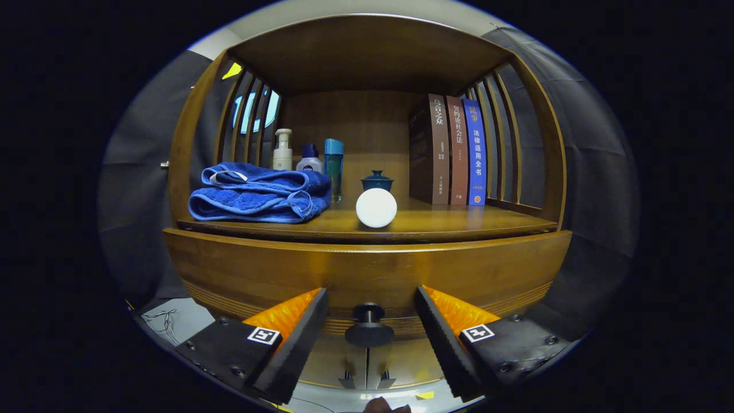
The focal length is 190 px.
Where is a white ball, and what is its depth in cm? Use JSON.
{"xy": [375, 201], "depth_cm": 15.9}
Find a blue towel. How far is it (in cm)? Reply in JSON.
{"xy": [250, 193], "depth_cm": 17.8}
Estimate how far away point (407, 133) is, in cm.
46.6
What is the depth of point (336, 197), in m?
0.37
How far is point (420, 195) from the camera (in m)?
0.41
